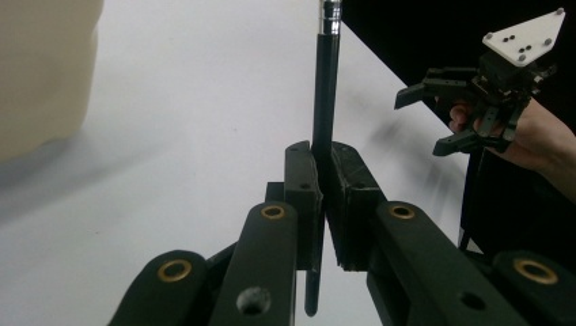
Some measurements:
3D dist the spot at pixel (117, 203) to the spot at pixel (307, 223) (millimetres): 139
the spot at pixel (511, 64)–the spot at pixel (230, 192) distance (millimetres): 300
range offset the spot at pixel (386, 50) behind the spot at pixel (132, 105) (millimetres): 458
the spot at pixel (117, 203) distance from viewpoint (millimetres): 172
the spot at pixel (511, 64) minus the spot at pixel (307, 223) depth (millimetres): 210
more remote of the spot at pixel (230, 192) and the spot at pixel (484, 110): spot at pixel (484, 110)
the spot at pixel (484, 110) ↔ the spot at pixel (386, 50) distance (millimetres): 394
